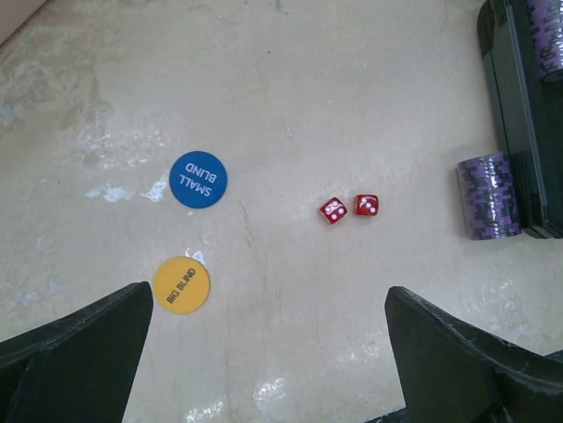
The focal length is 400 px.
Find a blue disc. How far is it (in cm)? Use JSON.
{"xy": [197, 178], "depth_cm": 34.2}
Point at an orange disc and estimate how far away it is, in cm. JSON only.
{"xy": [180, 283], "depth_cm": 34.1}
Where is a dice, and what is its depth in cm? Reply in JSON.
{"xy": [368, 205], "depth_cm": 33.5}
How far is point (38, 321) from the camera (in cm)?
33.9
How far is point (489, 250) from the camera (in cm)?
35.6
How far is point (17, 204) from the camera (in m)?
0.339
